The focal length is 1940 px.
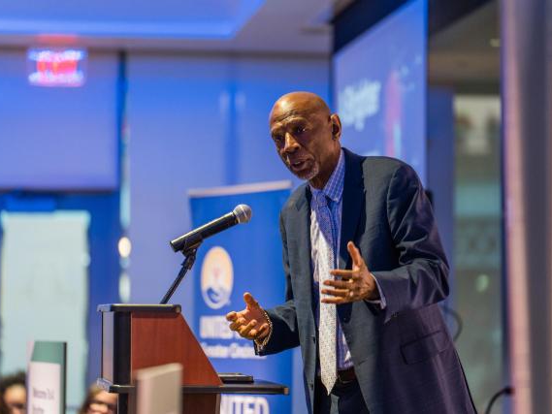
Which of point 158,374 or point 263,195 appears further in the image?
point 263,195

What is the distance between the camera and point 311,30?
49.2ft

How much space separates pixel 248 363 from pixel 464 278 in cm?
650

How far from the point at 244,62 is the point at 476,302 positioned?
2.90 metres

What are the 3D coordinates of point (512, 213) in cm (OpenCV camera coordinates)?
(83, 2, 682)

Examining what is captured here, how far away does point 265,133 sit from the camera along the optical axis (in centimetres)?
1655

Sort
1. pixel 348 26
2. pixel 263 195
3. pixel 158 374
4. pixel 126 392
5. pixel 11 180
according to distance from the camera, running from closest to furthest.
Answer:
pixel 158 374 → pixel 126 392 → pixel 263 195 → pixel 348 26 → pixel 11 180

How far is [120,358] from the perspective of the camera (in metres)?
5.06

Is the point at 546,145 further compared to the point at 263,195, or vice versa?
the point at 263,195

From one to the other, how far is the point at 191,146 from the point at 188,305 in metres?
1.47

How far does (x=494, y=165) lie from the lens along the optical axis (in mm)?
17385

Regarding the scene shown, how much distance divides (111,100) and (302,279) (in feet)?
36.8

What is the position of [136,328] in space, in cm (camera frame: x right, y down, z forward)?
(-37, 32, 507)

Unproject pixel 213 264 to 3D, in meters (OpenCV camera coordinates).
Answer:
(-0.37, 0.34, 11.41)

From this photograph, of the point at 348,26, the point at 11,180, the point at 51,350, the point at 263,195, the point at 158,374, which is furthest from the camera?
the point at 11,180

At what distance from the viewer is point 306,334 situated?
17.3 ft

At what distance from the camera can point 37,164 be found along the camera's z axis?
1615cm

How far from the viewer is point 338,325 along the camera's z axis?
5150 millimetres

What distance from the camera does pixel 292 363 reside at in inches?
408

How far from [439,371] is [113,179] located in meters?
11.4

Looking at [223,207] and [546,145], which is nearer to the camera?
[546,145]

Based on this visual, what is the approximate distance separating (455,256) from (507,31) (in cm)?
1028

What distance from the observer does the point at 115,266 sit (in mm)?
16241
